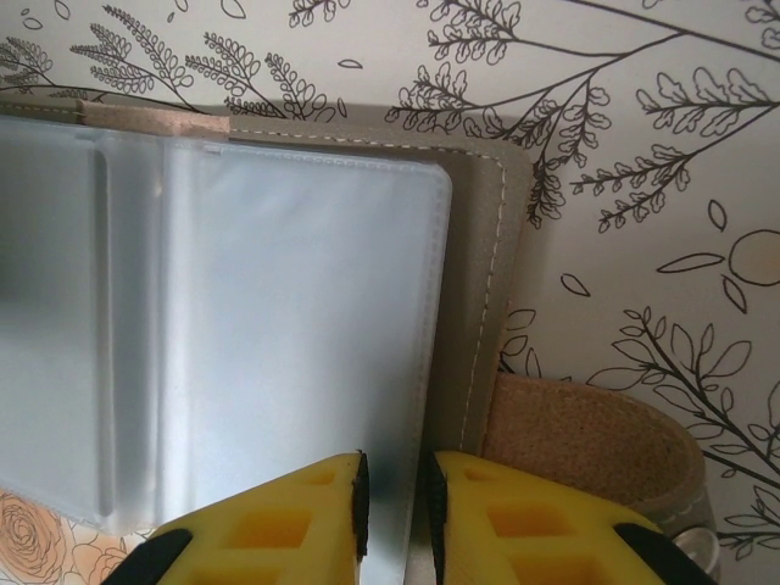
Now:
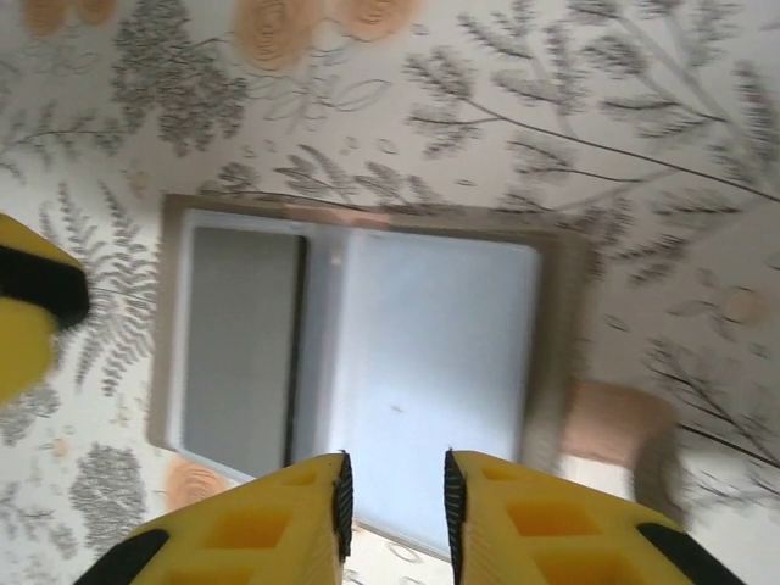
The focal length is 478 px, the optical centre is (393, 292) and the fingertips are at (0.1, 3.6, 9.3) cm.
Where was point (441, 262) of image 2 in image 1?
[308, 191]
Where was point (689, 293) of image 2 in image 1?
[687, 239]
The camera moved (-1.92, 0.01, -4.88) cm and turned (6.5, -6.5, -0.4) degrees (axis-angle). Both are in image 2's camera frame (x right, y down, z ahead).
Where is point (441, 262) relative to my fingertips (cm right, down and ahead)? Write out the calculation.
Match in image 1: (308, 191)
Lens distortion: small
With the camera's turn undone = (308, 191) rotated by (-6.5, 6.5, 0.4) degrees = (365, 247)
Parallax in x = 365 - 441 = -76 px
Pixels from centre = 365 - 393 = -28 px
Depth = (focal length * move right - pixels from centre * move ahead) / parallax = (478 * (-1.92) - (-28) * (-4.88)) / (-76) = (-917.76 - 136.64) / (-76) = -1054.4 / (-76) = 13.9 cm
Right of the camera = (x - centre x) * depth / focal length = (441 - 393) * 13.9 / 478 = 1.4 cm
Down from the camera = (y - centre y) * depth / focal length = (262 - 292) * 13.9 / 478 = -0.9 cm
Offset = (right, down, depth) - fingertips = (1.4, -0.9, 13.9) - (0.1, 3.6, 9.3) = (1.3, -4.5, 4.6) cm
If I closed now, would that point be between the fingertips? no
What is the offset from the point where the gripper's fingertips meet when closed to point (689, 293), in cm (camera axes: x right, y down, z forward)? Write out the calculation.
Match in image 1: (687, 239)
Lens distortion: small
With the camera's turn undone = (687, 239) rotated by (-6.5, 6.5, 0.4) degrees = (766, 294)
Parallax in x = 766 - 689 = 77 px
Pixels from centre = 766 - 393 = 373 px
Depth = (focal length * move right - pixels from centre * move ahead) / parallax = (478 * (-1.92) - 373 * (-4.88)) / 77 = (-917.76 - (-1820.24)) / 77 = 902.48 / 77 = 11.7 cm
Right of the camera = (x - centre x) * depth / focal length = (689 - 393) * 11.7 / 478 = 7.2 cm
Down from the camera = (y - centre y) * depth / focal length = (293 - 292) * 11.7 / 478 = 0.0 cm
Offset = (right, down, depth) - fingertips = (7.2, 0.0, 11.7) - (0.1, 3.6, 9.3) = (7.1, -3.6, 2.4) cm
If I closed now, would that point be between the fingertips? no
